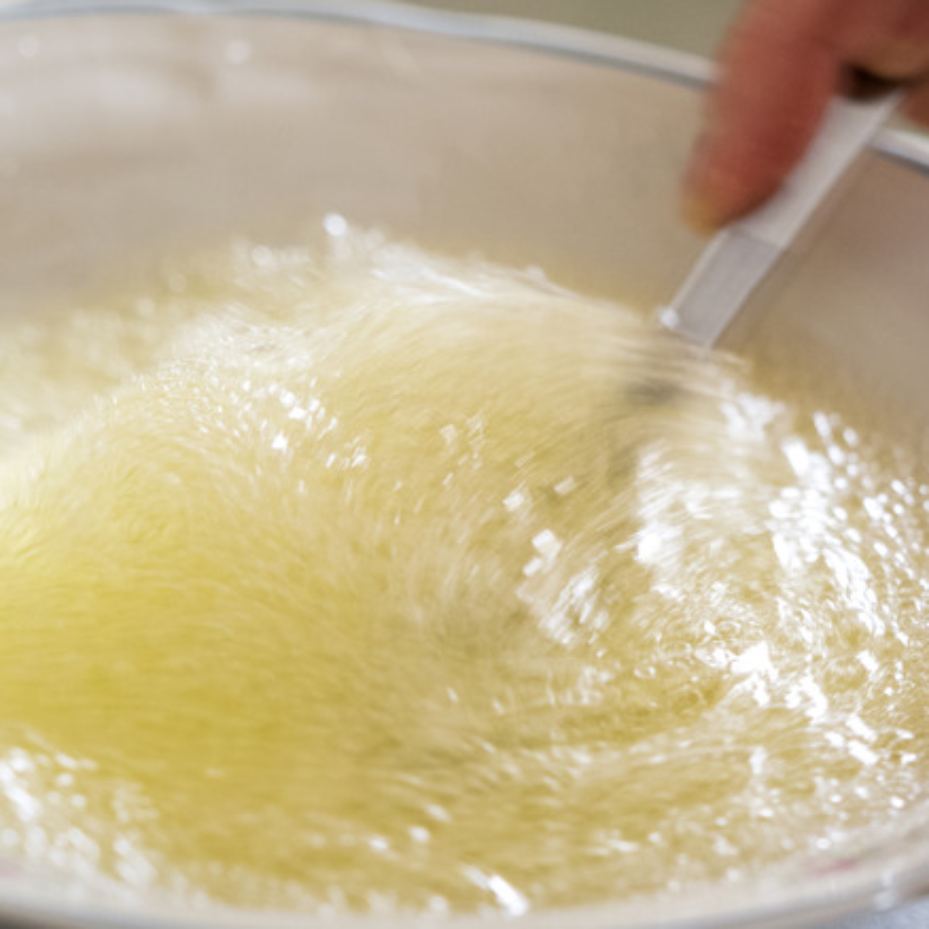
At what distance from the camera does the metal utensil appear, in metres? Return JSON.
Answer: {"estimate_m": 0.446}
